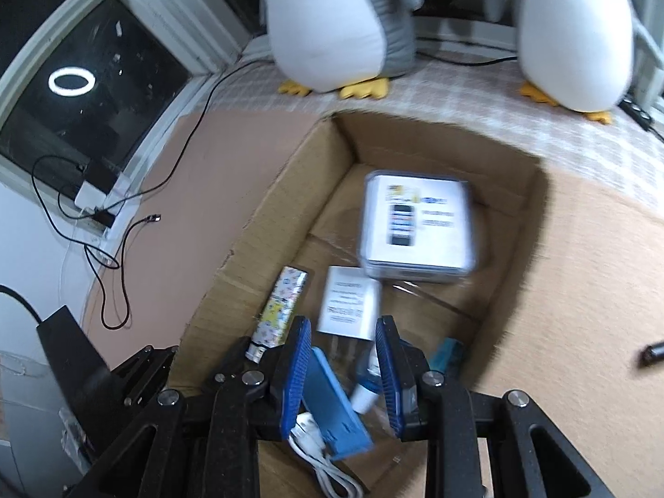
How wide is the white packaged case seen at (416, 221), so I know how far to open the claw? Roughly is fine.
7 cm
The white packaged case seen at (416, 221) or the cardboard box seen at (303, 223): which one is farther away from the camera?
the cardboard box
